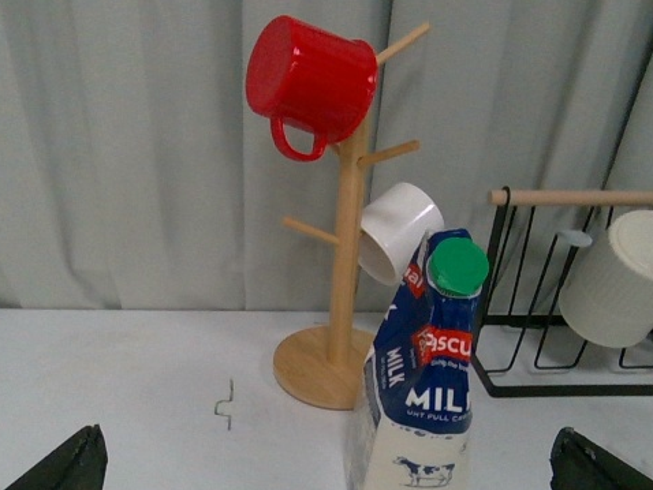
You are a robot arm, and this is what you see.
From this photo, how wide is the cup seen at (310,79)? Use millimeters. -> 88
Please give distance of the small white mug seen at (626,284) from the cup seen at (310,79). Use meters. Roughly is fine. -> 0.29
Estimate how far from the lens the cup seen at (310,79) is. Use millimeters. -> 351
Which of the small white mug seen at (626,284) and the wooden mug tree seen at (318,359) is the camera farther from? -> wooden mug tree
